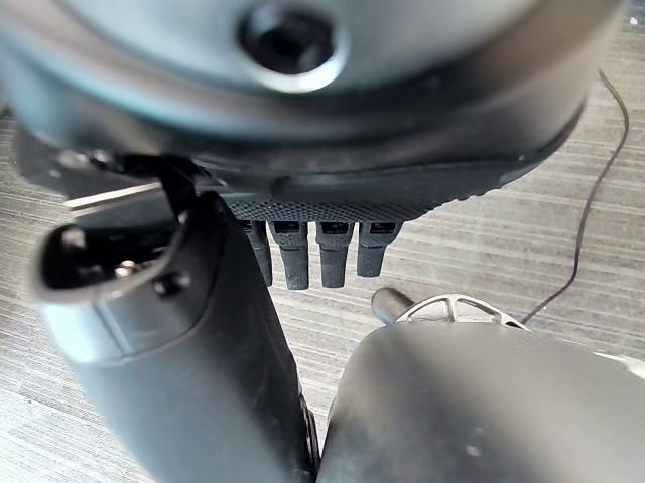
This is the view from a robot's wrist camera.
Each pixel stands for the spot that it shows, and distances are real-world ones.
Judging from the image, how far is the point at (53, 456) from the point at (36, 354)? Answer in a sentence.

A string stretched from the point at (53, 456) to the point at (36, 354) would measure 23.0 centimetres.

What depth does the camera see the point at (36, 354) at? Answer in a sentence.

Seen from the camera, the point at (36, 354) lies at a depth of 70.9 centimetres.

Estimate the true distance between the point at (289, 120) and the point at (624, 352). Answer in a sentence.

Measured point to point, the point at (289, 120) and the point at (624, 352) are 65.4 centimetres apart.

